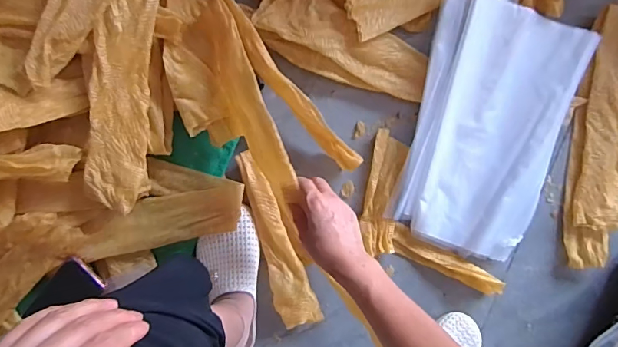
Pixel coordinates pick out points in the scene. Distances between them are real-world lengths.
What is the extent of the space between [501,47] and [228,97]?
0.389 m

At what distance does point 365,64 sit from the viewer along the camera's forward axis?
2.197ft

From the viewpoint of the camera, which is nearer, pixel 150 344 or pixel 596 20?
pixel 150 344

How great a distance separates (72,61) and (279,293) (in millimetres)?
429

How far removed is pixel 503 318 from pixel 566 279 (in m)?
0.112

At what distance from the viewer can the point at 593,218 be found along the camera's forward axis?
69.7 centimetres

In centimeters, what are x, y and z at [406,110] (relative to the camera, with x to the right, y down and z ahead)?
(14.3, -9.0, 68.6)

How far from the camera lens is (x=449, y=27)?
0.653 metres

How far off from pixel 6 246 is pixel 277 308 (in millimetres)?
403

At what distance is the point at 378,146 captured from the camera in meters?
0.680

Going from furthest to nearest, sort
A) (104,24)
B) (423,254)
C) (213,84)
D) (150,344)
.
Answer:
(423,254) > (213,84) > (104,24) > (150,344)

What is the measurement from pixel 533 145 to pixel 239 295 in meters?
0.473

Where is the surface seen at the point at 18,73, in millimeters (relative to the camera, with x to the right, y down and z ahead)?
(-366, -124, 547)

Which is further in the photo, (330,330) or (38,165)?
(330,330)

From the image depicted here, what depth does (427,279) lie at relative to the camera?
706mm

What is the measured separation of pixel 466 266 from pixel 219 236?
0.383 metres

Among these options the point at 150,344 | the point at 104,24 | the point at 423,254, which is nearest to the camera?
the point at 150,344

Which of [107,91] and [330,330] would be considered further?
[330,330]

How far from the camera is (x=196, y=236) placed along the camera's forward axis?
2.095ft

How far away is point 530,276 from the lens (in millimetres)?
717

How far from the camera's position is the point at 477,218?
0.681 metres

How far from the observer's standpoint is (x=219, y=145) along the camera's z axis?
2.061 feet

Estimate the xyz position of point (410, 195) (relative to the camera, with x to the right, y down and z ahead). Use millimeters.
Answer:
(151, 36, 685)
